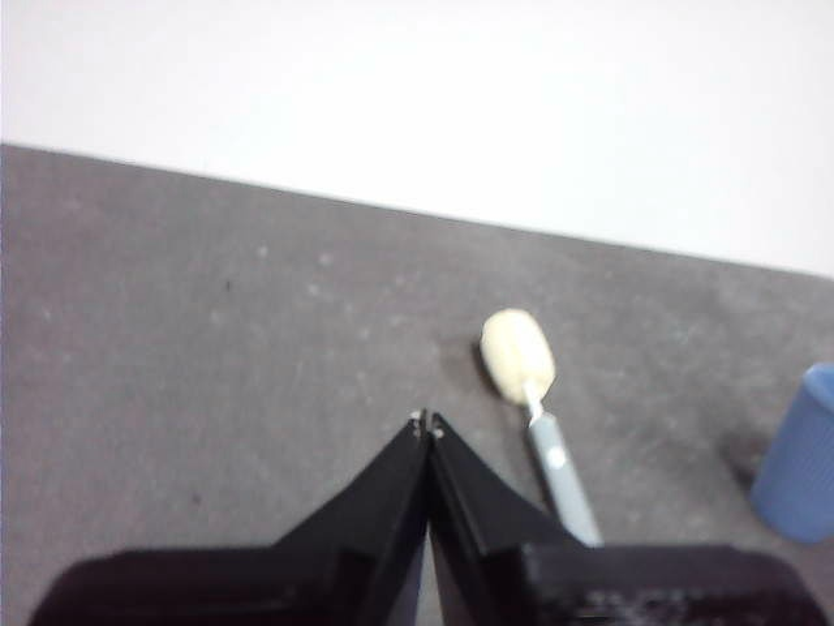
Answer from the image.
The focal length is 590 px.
**Question:** From the camera's view, to sweep the cup at pixel <803, 457> away from the gripper, do you sweep to the left? Return JSON.
**Answer:** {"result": "no"}

**Question:** Which side of the cup at pixel <803, 457> is the inner side, facing the brush at pixel <527, 393>, in the image, left or right? Return JSON.
**Answer:** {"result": "left"}

